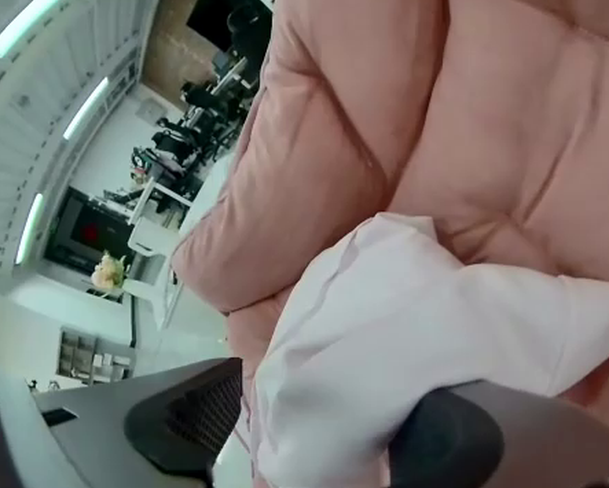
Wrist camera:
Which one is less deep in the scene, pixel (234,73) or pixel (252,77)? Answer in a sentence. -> When pixel (234,73) and pixel (252,77) are compared by distance to the camera, the closer is pixel (234,73).
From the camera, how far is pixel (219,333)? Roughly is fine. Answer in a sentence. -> From the lens, pixel (219,333) is about 110 cm away.
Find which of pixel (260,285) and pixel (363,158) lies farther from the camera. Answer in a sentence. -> Between pixel (363,158) and pixel (260,285), the one that lies farther from the camera is pixel (260,285).
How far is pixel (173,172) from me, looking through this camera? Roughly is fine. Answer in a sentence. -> In this image, the depth of pixel (173,172) is roughly 279 cm.
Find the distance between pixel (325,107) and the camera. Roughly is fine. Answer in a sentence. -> From where the picture was taken, pixel (325,107) is about 19 cm away.
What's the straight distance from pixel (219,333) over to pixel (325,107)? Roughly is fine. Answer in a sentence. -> A straight line from pixel (219,333) to pixel (325,107) would be 123 cm long.
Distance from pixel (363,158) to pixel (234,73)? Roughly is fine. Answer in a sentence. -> A straight line from pixel (234,73) to pixel (363,158) would be 354 cm long.
